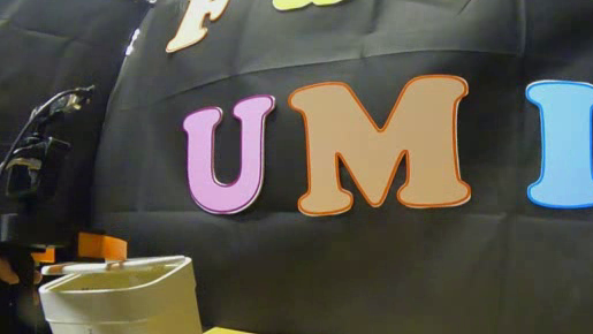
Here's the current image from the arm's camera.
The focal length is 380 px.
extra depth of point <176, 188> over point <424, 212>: 30.3 cm
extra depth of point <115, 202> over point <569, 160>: 55.9 cm
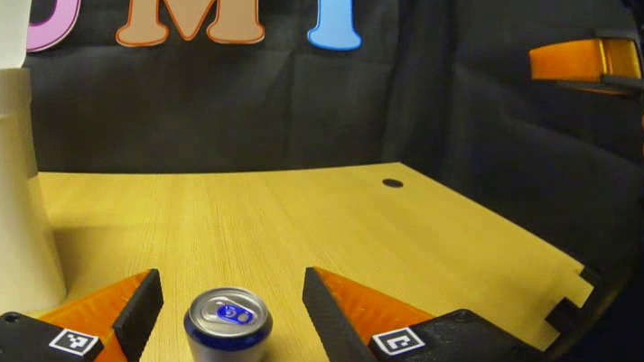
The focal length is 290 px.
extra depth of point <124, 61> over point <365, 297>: 30.1 cm
